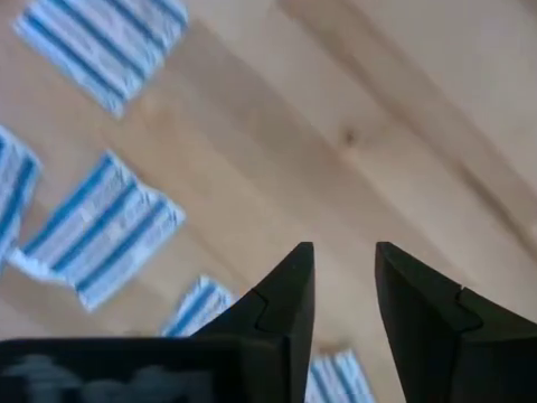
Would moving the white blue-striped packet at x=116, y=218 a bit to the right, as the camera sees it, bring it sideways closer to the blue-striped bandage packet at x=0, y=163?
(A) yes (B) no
(B) no
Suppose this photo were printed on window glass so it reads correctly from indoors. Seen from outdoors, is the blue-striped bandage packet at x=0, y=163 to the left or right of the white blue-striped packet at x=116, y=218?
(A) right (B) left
(A) right
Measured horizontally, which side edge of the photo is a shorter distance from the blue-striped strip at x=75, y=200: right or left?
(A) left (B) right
(A) left
